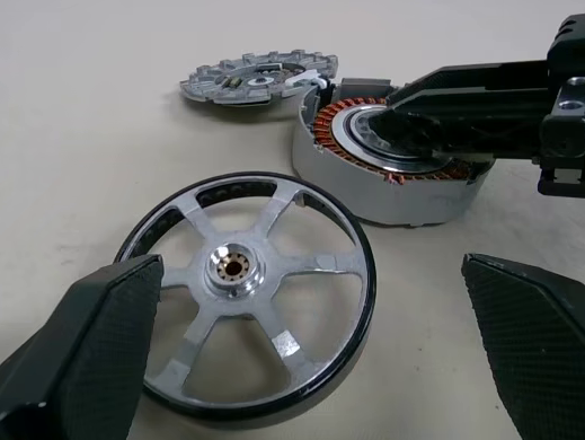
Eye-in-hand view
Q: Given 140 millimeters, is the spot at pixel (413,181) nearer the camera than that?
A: no
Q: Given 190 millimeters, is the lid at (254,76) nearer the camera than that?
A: no
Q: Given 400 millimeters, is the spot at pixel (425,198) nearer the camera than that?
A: yes
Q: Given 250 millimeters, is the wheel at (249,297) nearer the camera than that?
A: yes
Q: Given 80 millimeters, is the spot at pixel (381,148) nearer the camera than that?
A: no
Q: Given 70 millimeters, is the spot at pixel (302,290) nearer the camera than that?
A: no
